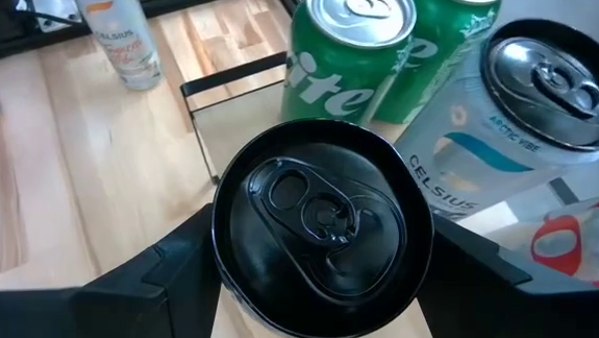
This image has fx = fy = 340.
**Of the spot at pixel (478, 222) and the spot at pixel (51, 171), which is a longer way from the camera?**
The spot at pixel (51, 171)

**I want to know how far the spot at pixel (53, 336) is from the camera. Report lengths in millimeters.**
35 millimetres

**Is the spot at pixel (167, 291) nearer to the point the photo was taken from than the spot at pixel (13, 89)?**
Yes

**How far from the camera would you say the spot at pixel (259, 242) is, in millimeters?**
80 millimetres

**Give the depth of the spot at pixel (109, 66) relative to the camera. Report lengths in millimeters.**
446 millimetres

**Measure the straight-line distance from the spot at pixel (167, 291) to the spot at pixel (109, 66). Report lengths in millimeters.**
478 millimetres

